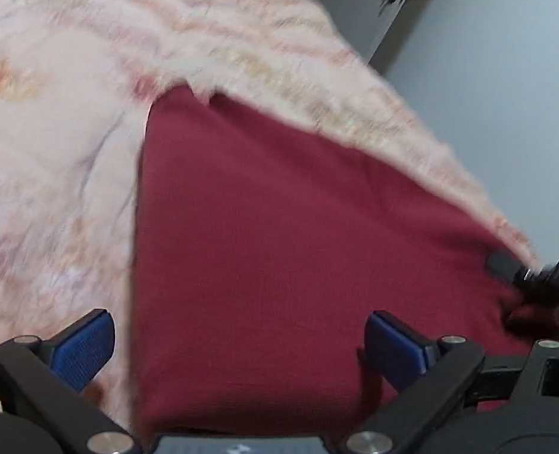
(1) How far do you reckon the surface at (x=501, y=157) is from the surface at (x=496, y=122), in m? Return JSON.
Solution: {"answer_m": 0.18}
(2) quick q: the surface at (x=482, y=178) under 4m from the cam? Return JSON.
Solution: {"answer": true}
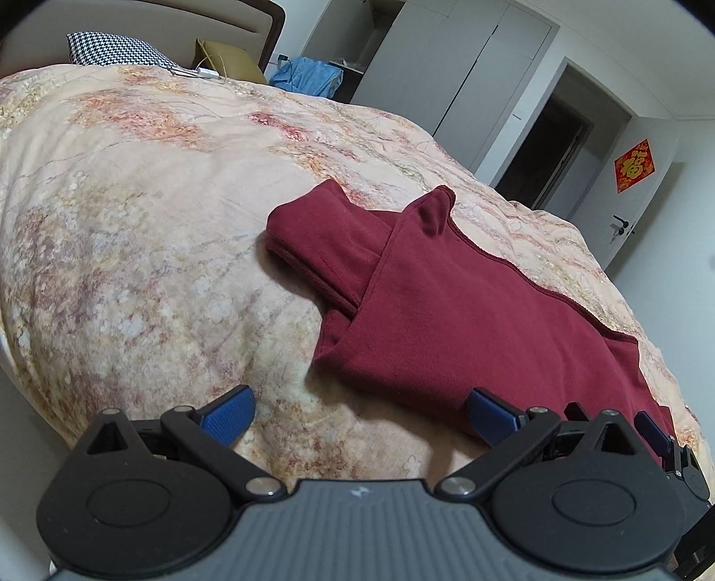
(3) How far do you reckon the surface at (x=244, y=160) is from the surface at (x=240, y=237), in m? Return JSON.
Solution: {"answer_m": 0.13}
(4) quick q: the surface at (x=475, y=248) under 0.84m from the cam? Return JSON.
Solution: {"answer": true}
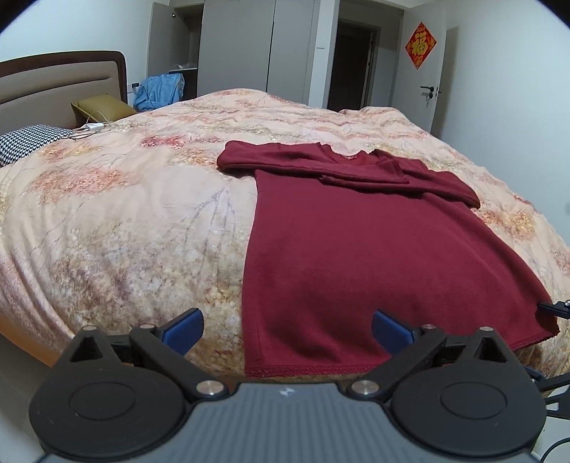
(5) How far do you reckon the surface at (x=295, y=342) is from the surface at (x=281, y=186), in m? Return JSON.
Solution: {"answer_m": 0.23}
(6) quick q: the surface at (x=378, y=114) under 0.7m from the cam? Return JSON.
Solution: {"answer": false}
